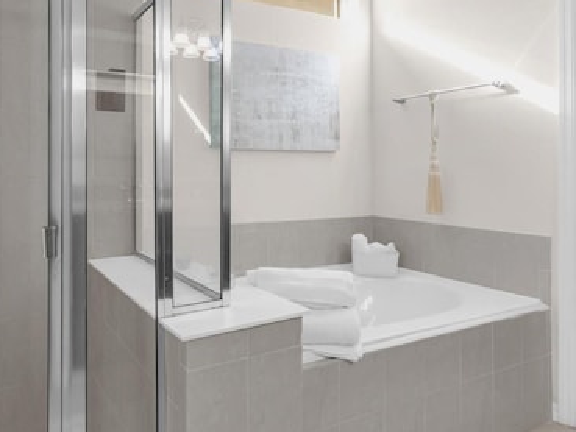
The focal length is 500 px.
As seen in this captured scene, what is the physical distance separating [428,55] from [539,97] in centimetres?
68

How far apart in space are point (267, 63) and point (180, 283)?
168 cm

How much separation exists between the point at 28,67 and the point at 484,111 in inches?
87.9

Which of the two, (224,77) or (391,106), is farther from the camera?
(391,106)

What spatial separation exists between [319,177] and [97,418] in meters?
1.98

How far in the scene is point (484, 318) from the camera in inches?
87.2

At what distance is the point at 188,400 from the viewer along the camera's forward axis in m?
1.29

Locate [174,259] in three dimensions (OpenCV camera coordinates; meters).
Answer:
(-0.34, 0.13, 1.44)

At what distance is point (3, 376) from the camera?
134cm

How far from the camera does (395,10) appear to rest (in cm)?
306

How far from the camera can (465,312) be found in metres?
2.27

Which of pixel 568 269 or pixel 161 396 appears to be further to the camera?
pixel 568 269

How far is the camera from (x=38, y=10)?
1.24 metres

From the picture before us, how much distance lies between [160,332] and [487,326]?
1.41 meters

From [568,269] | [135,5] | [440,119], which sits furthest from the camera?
[440,119]

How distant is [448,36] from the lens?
2791 mm

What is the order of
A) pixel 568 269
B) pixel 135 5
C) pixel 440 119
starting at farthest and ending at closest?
pixel 440 119 → pixel 568 269 → pixel 135 5

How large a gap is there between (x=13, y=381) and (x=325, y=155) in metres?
2.17

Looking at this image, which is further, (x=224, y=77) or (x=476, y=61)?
(x=476, y=61)

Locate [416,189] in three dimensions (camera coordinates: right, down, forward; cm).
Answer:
(73, -17, 306)

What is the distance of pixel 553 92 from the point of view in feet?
7.85

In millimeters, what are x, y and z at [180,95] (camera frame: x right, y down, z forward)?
(-320, -356, 1410)

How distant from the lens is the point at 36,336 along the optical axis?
52.8 inches
